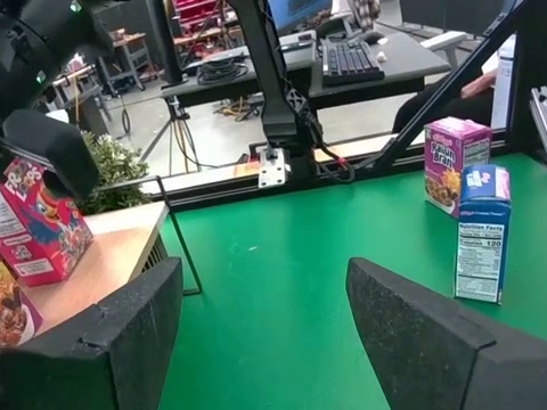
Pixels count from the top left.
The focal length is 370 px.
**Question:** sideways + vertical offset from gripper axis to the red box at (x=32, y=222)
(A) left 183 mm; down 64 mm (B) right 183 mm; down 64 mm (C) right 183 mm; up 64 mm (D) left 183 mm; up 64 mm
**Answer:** (A) left 183 mm; down 64 mm

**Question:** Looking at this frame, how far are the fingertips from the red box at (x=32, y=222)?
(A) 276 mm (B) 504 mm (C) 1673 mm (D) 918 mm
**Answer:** (A) 276 mm

